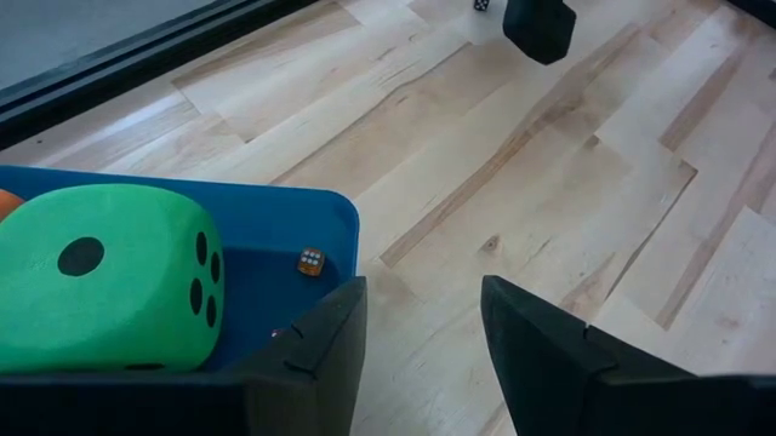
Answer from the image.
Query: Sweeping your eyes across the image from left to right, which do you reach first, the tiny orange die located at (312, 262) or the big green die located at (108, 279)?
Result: the big green die
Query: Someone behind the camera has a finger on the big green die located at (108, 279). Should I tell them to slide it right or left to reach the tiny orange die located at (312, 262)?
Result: right
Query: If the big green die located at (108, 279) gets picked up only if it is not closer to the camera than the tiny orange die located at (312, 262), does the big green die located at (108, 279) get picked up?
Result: no
